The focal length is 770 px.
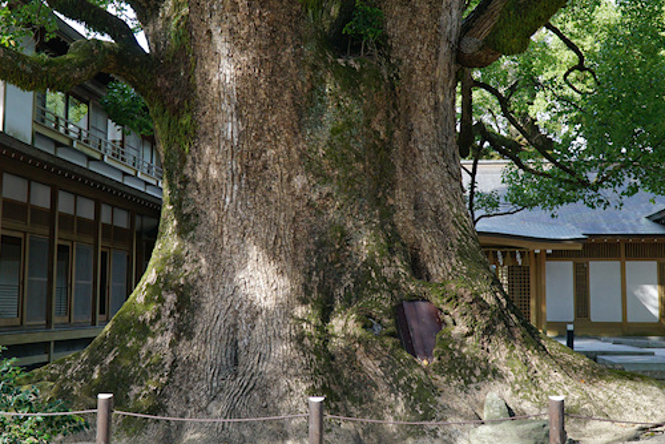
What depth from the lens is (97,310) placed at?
1637cm

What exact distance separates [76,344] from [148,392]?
8.77 m

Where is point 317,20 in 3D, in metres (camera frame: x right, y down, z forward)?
(-0.16, -2.11, 7.96)

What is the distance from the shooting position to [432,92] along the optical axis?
27.9 feet

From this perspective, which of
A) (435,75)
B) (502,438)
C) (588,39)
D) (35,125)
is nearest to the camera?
(502,438)

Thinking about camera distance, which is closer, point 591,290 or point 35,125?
point 35,125

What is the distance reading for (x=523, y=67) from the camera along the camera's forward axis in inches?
636

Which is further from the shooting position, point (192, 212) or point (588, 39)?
point (588, 39)

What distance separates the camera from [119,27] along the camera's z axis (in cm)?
878

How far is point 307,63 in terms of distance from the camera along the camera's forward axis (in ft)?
25.7

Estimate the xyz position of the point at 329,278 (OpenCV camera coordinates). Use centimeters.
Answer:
(-3, 57, 774)

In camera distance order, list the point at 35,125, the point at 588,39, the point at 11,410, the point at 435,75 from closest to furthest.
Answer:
1. the point at 11,410
2. the point at 435,75
3. the point at 35,125
4. the point at 588,39

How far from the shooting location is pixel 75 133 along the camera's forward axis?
16183mm

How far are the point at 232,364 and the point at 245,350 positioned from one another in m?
0.19

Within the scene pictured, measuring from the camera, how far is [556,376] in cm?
780

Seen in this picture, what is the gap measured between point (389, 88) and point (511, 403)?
3483mm

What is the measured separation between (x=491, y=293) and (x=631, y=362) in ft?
24.5

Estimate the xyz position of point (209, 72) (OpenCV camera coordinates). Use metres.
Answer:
(-1.25, -1.53, 7.77)

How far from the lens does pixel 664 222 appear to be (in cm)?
2223

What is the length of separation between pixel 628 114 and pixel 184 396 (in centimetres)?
922

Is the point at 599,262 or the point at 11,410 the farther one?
the point at 599,262

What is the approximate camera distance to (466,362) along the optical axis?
24.7ft

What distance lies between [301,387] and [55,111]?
1052 cm
